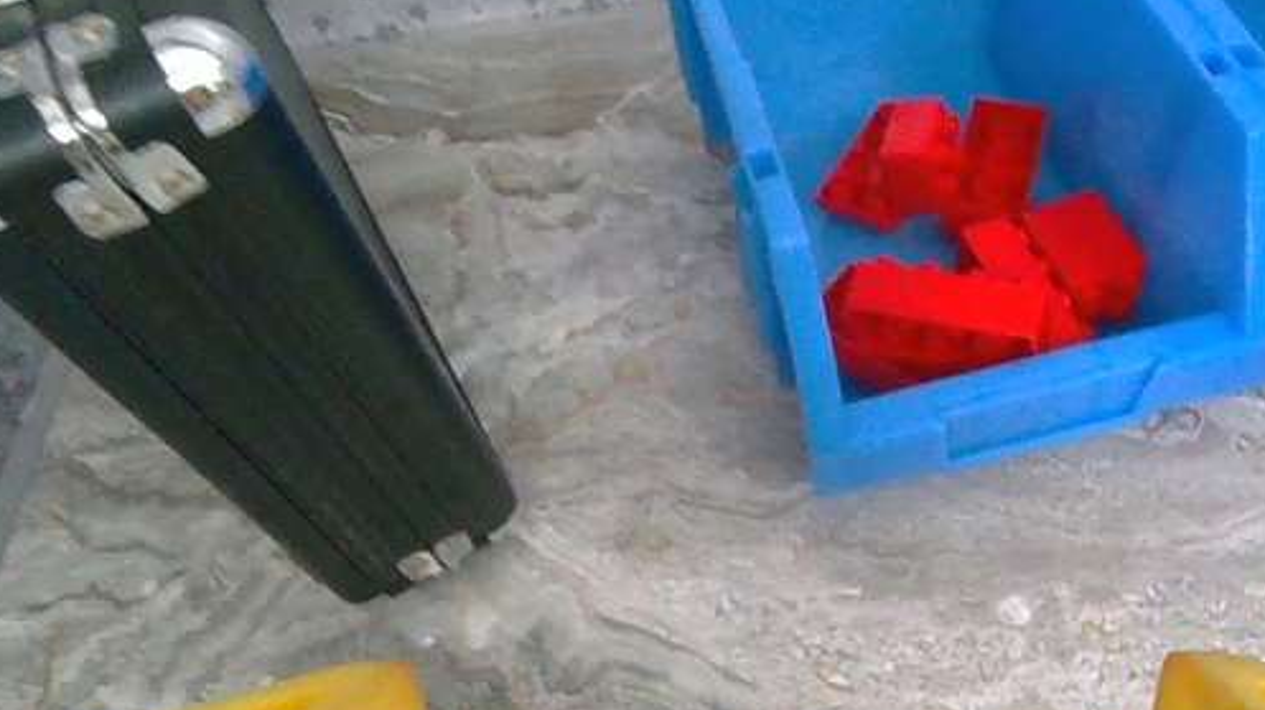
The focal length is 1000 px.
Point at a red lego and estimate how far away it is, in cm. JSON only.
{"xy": [1098, 260], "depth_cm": 35.4}
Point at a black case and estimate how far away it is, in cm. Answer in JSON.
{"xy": [148, 184], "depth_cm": 18.4}
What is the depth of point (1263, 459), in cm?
34.7
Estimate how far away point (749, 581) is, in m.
0.336
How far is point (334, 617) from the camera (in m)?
0.339
